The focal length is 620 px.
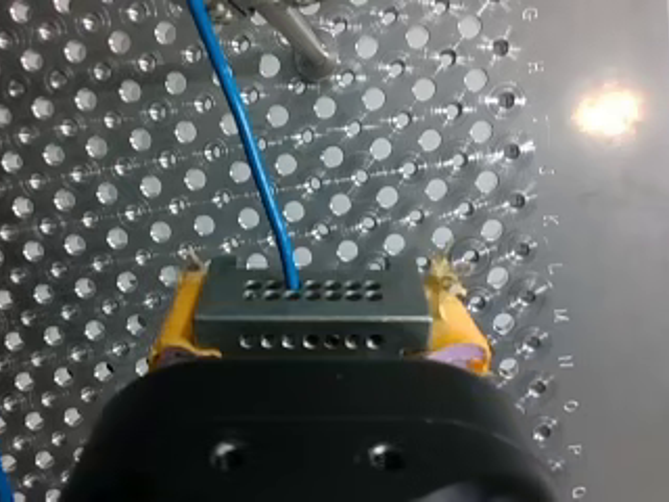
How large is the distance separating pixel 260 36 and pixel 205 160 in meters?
0.055

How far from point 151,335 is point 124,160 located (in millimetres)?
80

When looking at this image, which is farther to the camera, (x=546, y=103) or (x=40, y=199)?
(x=40, y=199)

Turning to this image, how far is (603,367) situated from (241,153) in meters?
0.177

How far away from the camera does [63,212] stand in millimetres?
276

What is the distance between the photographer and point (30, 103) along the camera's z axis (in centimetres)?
26.8

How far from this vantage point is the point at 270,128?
261mm

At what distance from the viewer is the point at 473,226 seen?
26.1 cm

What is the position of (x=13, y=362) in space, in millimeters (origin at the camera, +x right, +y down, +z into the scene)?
(-152, 53, 292)

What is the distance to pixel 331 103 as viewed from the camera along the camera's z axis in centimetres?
25.7

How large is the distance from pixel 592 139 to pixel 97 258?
0.705 feet

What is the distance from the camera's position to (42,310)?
285 millimetres

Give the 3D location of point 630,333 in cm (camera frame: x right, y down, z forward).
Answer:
(12.2, 3.4, 26.4)

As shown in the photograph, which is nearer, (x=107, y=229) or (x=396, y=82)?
(x=396, y=82)

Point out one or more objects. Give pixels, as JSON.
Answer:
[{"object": "connector", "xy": [308, 304]}, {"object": "blue cable", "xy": [262, 180]}]

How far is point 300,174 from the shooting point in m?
0.264

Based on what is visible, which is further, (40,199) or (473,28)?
(40,199)

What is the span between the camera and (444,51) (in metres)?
0.250
